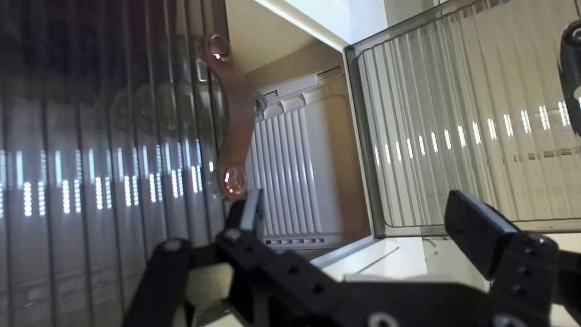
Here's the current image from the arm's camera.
<question>Find out if the spot at pixel (36,216) is farther than 0.1 meters from the camera</question>
<answer>yep</answer>
<question>What's the depth to the spot at pixel (430,159)? [metres]</question>
<answer>0.327 meters</answer>
<question>What distance separates the spot at pixel (96,299) from the camera? [metres]</question>
<answer>0.138 meters</answer>
<question>How far do you reckon the spot at pixel (145,130) is from the spot at pixel (344,133)? [metres]</question>
<answer>0.271 meters</answer>
<question>Work out how far the spot at pixel (293,61) is from the spot at pixel (447,88). [metres]</question>
<answer>0.196 meters</answer>
